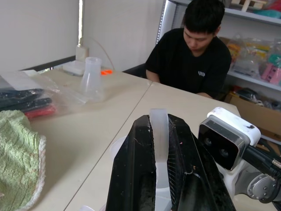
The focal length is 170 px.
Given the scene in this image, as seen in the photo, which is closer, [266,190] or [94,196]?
[266,190]

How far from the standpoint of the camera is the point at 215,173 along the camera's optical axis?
0.201 feet

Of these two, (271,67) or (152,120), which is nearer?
(152,120)

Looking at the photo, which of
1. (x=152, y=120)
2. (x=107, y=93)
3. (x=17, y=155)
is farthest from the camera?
(x=107, y=93)

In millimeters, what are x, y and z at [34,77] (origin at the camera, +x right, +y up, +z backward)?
(-304, 82, -486)

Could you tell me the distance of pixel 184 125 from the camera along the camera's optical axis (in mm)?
83

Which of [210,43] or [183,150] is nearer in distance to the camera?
[183,150]

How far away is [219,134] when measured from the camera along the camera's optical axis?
0.15 m

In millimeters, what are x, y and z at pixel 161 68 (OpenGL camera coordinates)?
(130, 237, -1074)

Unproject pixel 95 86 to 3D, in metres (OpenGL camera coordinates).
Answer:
(-0.143, 0.064, -0.540)

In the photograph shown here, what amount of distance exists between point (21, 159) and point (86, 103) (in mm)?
282

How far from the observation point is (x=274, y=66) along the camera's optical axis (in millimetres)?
1472

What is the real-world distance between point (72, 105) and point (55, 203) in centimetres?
26.8

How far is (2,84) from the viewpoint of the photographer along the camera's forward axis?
390 millimetres

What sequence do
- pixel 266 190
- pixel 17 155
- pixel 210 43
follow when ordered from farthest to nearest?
pixel 210 43 → pixel 17 155 → pixel 266 190

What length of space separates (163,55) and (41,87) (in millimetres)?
766

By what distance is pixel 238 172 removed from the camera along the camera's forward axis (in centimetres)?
17.2

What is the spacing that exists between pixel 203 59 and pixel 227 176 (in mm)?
900

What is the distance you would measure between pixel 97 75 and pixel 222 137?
1.495ft

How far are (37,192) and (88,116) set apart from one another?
9.41 inches

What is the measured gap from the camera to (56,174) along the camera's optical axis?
0.31 m

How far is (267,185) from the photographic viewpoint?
0.755 feet

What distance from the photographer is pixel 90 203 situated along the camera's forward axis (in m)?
0.28
